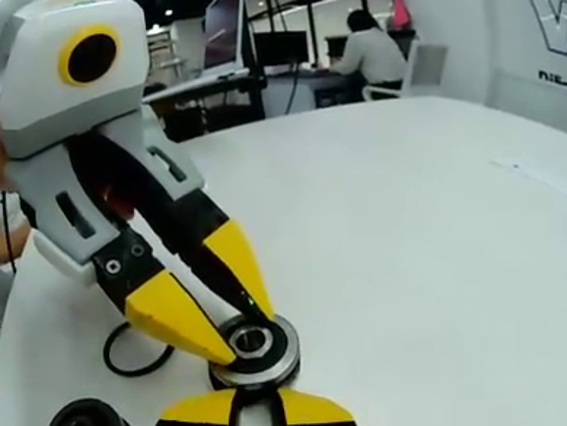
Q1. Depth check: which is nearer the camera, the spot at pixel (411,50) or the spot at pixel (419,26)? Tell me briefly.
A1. The nearer one is the spot at pixel (411,50).

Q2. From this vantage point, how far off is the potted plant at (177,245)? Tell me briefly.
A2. I can't see the potted plant here.

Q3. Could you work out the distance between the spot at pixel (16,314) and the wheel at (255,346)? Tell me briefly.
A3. Roughly 20.6 cm.

